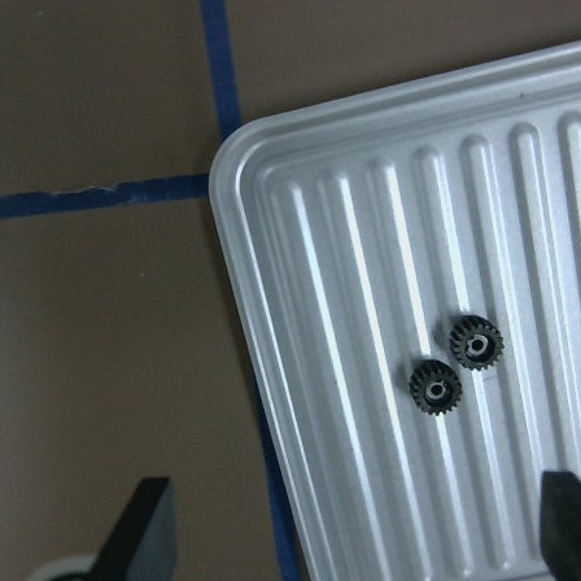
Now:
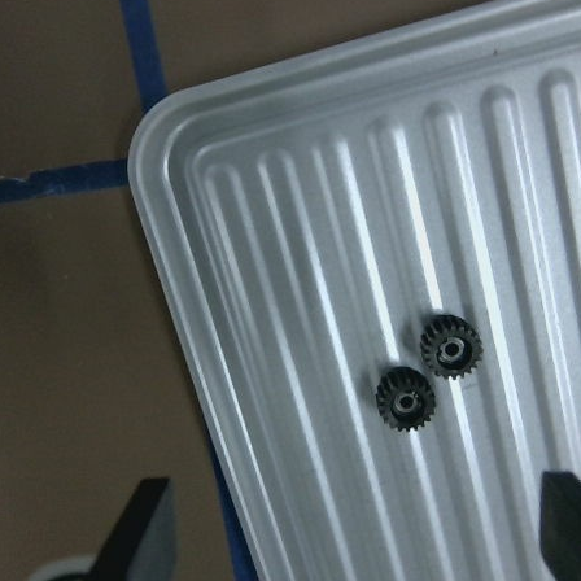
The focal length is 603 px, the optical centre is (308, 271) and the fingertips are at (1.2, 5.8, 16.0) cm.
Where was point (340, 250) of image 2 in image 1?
[384, 258]
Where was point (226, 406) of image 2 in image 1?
[278, 391]
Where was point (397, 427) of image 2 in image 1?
[428, 411]
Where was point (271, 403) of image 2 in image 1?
[317, 389]
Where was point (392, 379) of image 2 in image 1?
[425, 369]
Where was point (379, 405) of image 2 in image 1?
[413, 392]
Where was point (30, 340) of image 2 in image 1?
[108, 331]
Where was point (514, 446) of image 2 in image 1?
[526, 431]
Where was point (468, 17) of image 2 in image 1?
[501, 67]
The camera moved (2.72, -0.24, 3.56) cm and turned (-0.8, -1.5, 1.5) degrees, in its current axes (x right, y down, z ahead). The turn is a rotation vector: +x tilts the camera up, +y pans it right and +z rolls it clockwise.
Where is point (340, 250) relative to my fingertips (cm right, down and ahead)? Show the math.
Same point in image 1: (384, 258)
Lens distortion: small
Corrected for the turn = (384, 258) rotated by (0.8, 1.5, -1.5) degrees = (400, 247)
Shift in x = 400 − 340 = 60 px
Pixels from centre = 400 − 308 = 92 px
Depth = (focal length × move right − pixels from centre × move ahead) ÷ shift = (603 × 2.72 − 92 × 3.56) ÷ 60 = (1640.16 − 327.52) ÷ 60 = 1312.64 ÷ 60 = 21.9 cm
Right of the camera = (x − centre x) × depth ÷ focal length = (340 − 308) × 21.9 ÷ 603 = 1.2 cm
Down from the camera = (y − centre y) × depth ÷ focal length = (250 − 271) × 21.9 ÷ 603 = -0.8 cm
Offset = (right, down, depth) − fingertips = (1.2, -0.8, 21.9) − (1.2, 5.8, 16.0) = (0.0, -6.6, 5.9) cm
Between the fingers? no
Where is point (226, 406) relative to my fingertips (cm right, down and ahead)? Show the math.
Same point in image 1: (278, 391)
Lens distortion: small
Corrected for the turn = (278, 391) rotated by (0.8, 1.5, -1.5) degrees = (297, 383)
Shift in x = 297 − 226 = 71 px
Pixels from centre = 297 − 308 = -11 px
Depth = (focal length × move right − pixels from centre × move ahead) ÷ shift = (603 × 2.72 − (-11) × 3.56) ÷ 71 = (1640.16 − (-39.16)) ÷ 71 = 1679.32 ÷ 71 = 23.7 cm
Right of the camera = (x − centre x) × depth ÷ focal length = (226 − 308) × 23.7 ÷ 603 = -3.2 cm
Down from the camera = (y − centre y) × depth ÷ focal length = (406 − 271) × 23.7 ÷ 603 = 5.3 cm
Offset = (right, down, depth) − fingertips = (-3.2, 5.3, 23.7) − (1.2, 5.8, 16.0) = (-4.4, -0.5, 7.7) cm
Between the fingers? no
